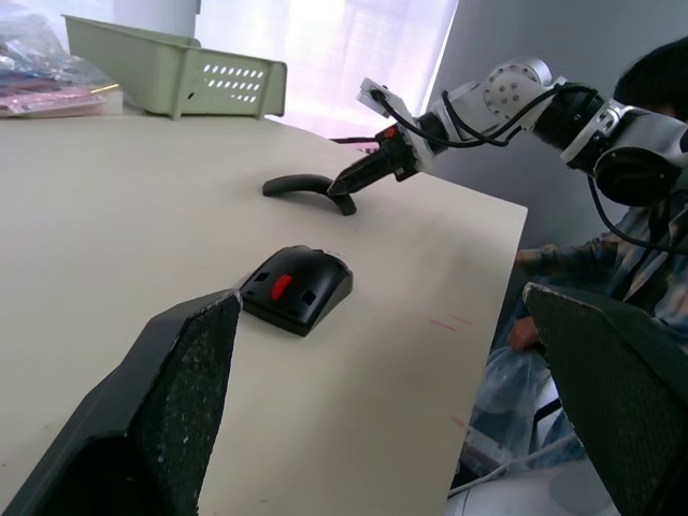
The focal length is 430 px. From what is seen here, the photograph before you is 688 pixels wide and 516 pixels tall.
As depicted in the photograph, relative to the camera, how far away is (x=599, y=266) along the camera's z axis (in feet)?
3.596

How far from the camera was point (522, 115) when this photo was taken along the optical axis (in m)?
0.406

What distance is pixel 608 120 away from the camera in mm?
383

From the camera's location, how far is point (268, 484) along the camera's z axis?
17.0 centimetres

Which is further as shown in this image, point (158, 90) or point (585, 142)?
point (158, 90)

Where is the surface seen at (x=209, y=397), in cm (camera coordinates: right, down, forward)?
(-2.6, 2.6, 8.1)

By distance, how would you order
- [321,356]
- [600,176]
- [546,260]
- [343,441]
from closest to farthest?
[343,441], [321,356], [600,176], [546,260]

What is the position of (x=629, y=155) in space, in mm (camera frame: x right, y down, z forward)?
(254, -96, 372)

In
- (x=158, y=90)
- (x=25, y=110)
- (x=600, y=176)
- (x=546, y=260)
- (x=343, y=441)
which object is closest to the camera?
(x=343, y=441)

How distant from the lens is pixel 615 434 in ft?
0.232

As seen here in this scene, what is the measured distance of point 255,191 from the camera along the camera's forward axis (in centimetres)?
47.6

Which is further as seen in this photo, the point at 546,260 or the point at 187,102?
the point at 546,260

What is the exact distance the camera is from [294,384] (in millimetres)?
223

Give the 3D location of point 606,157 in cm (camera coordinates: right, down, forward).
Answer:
(24.0, -9.6, 38.3)

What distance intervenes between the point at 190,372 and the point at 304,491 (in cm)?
12.4

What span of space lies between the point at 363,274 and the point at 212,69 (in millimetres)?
522

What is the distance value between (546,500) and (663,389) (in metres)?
0.391

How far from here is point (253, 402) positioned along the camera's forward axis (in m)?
0.206

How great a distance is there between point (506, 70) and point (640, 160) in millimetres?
146

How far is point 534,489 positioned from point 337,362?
0.917 ft

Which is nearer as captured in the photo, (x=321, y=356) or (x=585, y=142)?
(x=321, y=356)

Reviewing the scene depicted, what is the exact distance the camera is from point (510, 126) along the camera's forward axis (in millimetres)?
415
